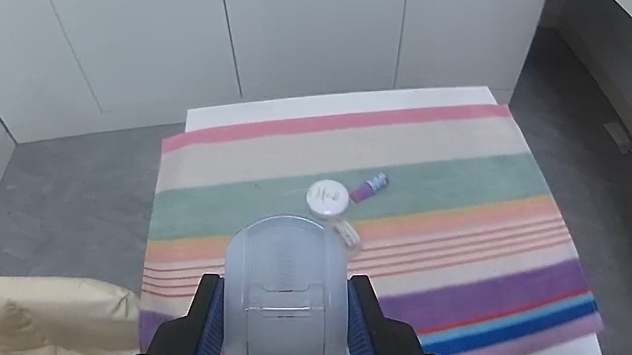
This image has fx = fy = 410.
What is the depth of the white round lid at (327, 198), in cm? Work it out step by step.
Actual span ≈ 5.8 cm
Opposite edges: (306, 198), (348, 198)
Apparent span = 348 - 306 = 42 px
Distance from the camera = focal length × actual span / apparent span = 410 × 5.8 / 42 = 56.6 cm
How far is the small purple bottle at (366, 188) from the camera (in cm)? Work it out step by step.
Actual span ≈ 6.2 cm
Opposite edges: (351, 200), (386, 175)
Apparent span = √((386 - 351)² + (200 - 175)²) = 43 px
Distance from the camera = focal length × actual span / apparent span = 410 × 6.2 / 43 = 59.1 cm
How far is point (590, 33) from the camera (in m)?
1.394
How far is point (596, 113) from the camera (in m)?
1.324
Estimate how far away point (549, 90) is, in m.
1.398
